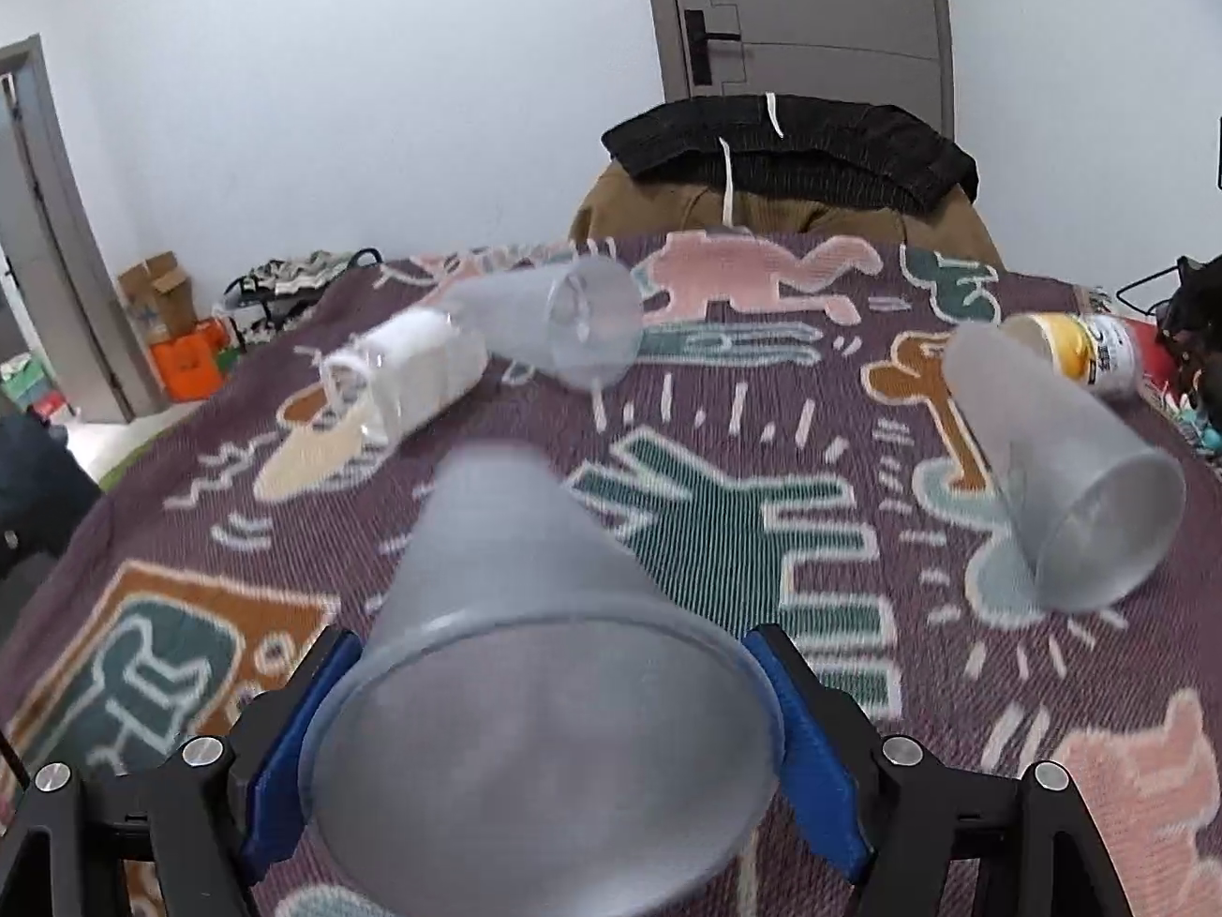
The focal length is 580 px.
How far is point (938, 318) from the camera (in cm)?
39.6
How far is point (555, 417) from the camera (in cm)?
35.6
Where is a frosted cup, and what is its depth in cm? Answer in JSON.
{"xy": [568, 319], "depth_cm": 33.7}
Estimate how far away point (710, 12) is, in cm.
117.8
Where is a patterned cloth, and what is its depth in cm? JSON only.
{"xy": [786, 361], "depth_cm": 36.9}
